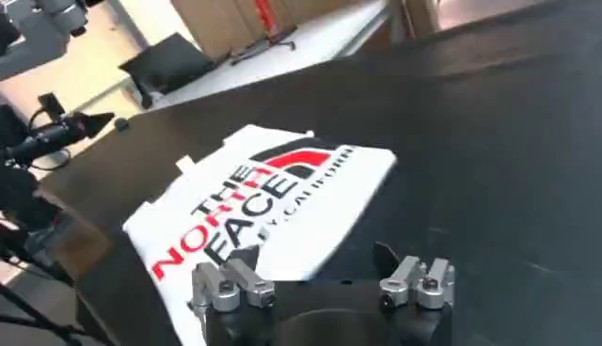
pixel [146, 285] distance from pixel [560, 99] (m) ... 0.435
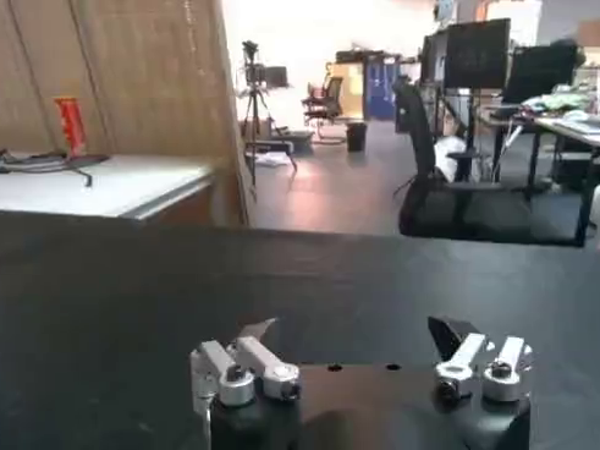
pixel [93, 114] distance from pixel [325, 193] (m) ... 2.288
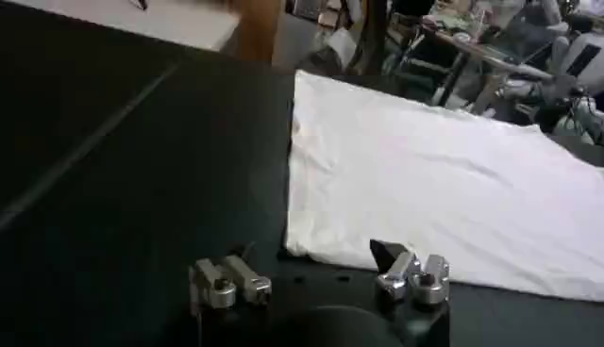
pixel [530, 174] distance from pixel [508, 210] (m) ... 0.157
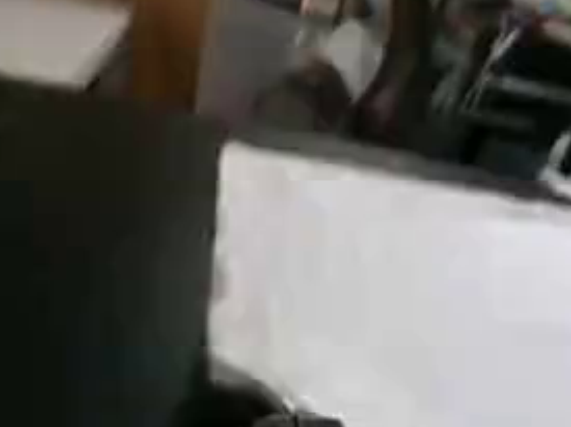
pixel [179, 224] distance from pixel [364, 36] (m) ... 3.294
